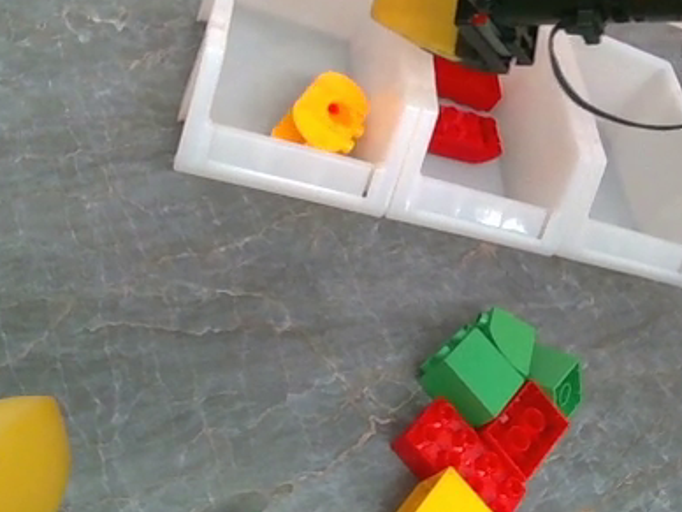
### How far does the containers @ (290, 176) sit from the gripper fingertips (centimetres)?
28.9

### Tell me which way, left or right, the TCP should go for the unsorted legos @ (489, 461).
right

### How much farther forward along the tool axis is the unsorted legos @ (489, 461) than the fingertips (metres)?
0.180

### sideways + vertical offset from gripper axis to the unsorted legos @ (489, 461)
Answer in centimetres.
4.6 to the right and 21.0 down

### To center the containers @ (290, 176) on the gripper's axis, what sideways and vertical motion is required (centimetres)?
5.9 to the left and 9.4 down

